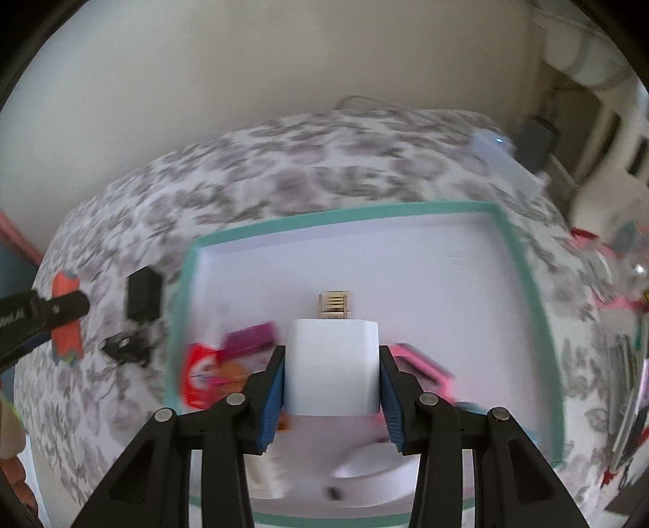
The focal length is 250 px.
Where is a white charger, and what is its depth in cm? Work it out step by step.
Pixel: (332, 356)
Opposite edges: (285, 367), (379, 367)
Apparent size = 379 − 285 = 94 px
Real size ≈ 4.0 cm
Depth = focal length × real size ÷ apparent size = 250 × 4.0 ÷ 94 = 10.6 cm
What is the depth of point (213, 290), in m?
0.218
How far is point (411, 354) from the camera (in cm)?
14.9
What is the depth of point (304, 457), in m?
0.147
